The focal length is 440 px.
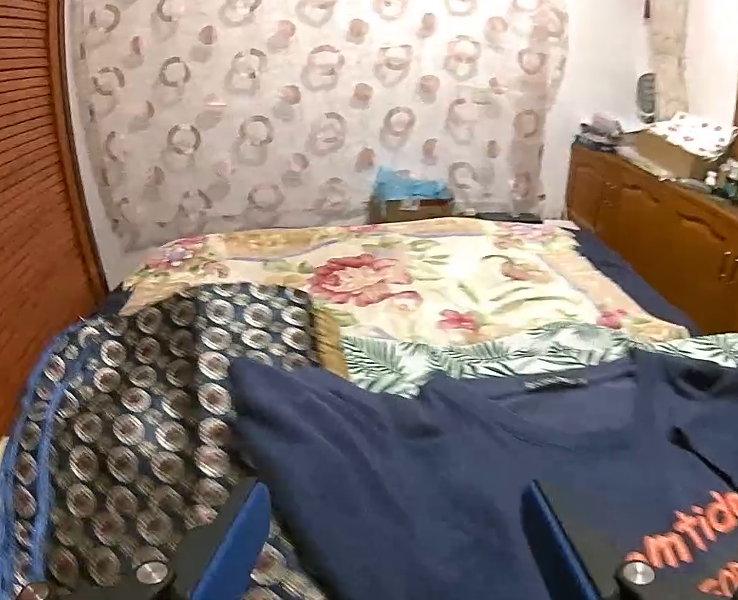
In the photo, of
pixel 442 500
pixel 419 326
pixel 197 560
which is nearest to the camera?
pixel 197 560

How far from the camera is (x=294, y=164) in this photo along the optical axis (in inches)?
74.59

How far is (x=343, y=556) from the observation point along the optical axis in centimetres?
14.0

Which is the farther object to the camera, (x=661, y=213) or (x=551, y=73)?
(x=551, y=73)

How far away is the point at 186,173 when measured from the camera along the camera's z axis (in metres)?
1.810

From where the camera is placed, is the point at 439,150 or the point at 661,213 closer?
the point at 661,213

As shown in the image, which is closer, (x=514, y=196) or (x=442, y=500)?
(x=442, y=500)

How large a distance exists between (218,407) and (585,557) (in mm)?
175

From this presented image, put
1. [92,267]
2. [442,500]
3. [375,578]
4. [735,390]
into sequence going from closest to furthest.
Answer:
[375,578] < [442,500] < [735,390] < [92,267]

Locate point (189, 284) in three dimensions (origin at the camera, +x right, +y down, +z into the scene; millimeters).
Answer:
(-437, -50, 1021)

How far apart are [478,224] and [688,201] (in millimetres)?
869

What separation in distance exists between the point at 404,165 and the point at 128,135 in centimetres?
126.8

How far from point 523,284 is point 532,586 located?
3.065 feet

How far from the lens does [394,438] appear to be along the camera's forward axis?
25.2 centimetres

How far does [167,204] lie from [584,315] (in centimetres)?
176.0

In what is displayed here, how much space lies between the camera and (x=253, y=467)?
0.551 ft

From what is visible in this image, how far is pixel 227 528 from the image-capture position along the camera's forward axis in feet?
0.267

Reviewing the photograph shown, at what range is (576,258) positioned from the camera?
1229 mm

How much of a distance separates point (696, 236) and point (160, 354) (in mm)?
1753

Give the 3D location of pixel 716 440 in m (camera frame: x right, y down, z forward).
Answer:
(0.280, 0.100, 0.260)

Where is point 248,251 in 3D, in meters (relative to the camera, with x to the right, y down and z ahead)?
(-0.333, -0.140, 1.192)

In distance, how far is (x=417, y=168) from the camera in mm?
1989

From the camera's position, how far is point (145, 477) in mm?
167
